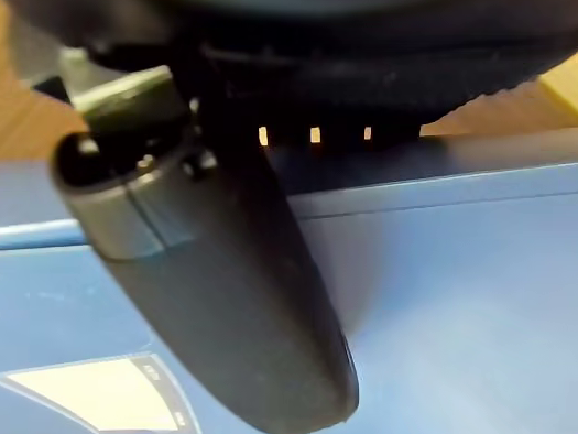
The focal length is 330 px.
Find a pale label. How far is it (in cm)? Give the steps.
Pixel: (101, 392)
Edges: (14, 392), (184, 393)
Size in the image = sqrt((184 - 14)**2 + (393 - 392)**2) = 170 px
True size ~ 6.6 cm
Depth = focal length * true size / size in the image = 330 * 6.6 / 170 = 12.8 cm
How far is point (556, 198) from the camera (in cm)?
7.8
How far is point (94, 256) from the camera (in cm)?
8.3
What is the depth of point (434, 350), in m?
0.108
